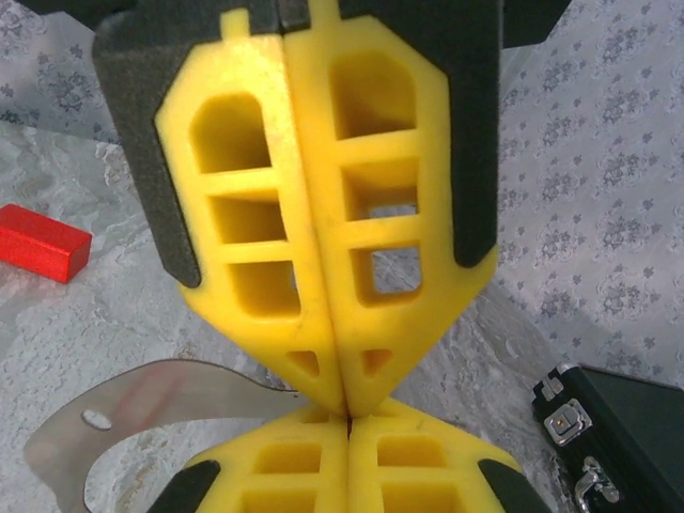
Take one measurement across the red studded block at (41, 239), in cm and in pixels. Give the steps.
Actual size ~ 3.9 cm
Opposite edges: (30, 270), (50, 219)
Size in the image = sqrt((50 - 30)**2 + (270 - 219)**2) = 55 px
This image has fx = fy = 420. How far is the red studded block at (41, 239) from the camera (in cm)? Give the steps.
Distance from the camera = focal length * actual size / size in the image = 420 * 3.9 / 55 = 29.8 cm
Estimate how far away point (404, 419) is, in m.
0.077
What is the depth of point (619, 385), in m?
0.407
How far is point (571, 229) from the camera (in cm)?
60.1
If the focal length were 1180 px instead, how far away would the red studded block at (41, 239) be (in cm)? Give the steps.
Distance from the camera = focal length * actual size / size in the image = 1180 * 3.9 / 55 = 83.7 cm
